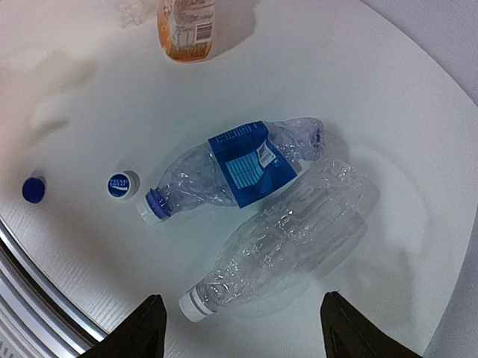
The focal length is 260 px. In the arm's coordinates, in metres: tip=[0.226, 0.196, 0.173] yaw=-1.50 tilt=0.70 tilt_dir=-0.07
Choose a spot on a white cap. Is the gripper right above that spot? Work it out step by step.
White cap: at (195, 309)
Where the gripper would land: (224, 270)
Gap right in the image ~ -0.029 m
Gap up in the image ~ -0.037 m
Image right, in the arm's axes = (cos(yaw), sin(yaw)) = (cos(-1.50), sin(-1.50)) = (0.071, -0.997)
Image up, in the arm's axes = (-sin(yaw), cos(yaw)) = (0.997, 0.071)
Move = gap right * image right + gap up * image up = -0.029 * (0.071, -0.997) + (-0.037) * (0.997, 0.071) = (-0.039, 0.026) m
Goal = tip + move = (0.226, 0.196) + (-0.039, 0.026) = (0.187, 0.222) m
Distance to move = sqrt((-0.039)**2 + 0.026**2) = 0.047 m
Lined up (within 0.02 m)? 0.047 >= 0.02, so no
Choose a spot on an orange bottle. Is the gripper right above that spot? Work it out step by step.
Orange bottle: at (184, 20)
Where the gripper would land: (224, 270)
Gap right in the image ~ -0.045 m
Gap up in the image ~ 0.240 m
Image right, in the arm's axes = (cos(yaw), sin(yaw)) = (cos(-1.50), sin(-1.50)) = (0.071, -0.997)
Image up, in the arm's axes = (-sin(yaw), cos(yaw)) = (0.997, 0.071)
Move = gap right * image right + gap up * image up = -0.045 * (0.071, -0.997) + 0.240 * (0.997, 0.071) = (0.236, 0.062) m
Goal = tip + move = (0.226, 0.196) + (0.236, 0.062) = (0.462, 0.258) m
Distance to move = sqrt(0.236**2 + 0.062**2) = 0.244 m
Lined up (within 0.02 m)? 0.244 >= 0.02, so no
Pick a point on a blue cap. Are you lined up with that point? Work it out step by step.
Blue cap: at (33, 186)
Where the gripper would land: (224, 270)
Gap right in the image ~ -0.234 m
Gap up in the image ~ 0.082 m
Image right, in the arm's axes = (cos(yaw), sin(yaw)) = (cos(-1.50), sin(-1.50)) = (0.071, -0.997)
Image up, in the arm's axes = (-sin(yaw), cos(yaw)) = (0.997, 0.071)
Move = gap right * image right + gap up * image up = -0.234 * (0.071, -0.997) + 0.082 * (0.997, 0.071) = (0.065, 0.239) m
Goal = tip + move = (0.226, 0.196) + (0.065, 0.239) = (0.291, 0.435) m
Distance to move = sqrt(0.065**2 + 0.239**2) = 0.248 m
Lined up (within 0.02 m)? 0.248 >= 0.02, so no
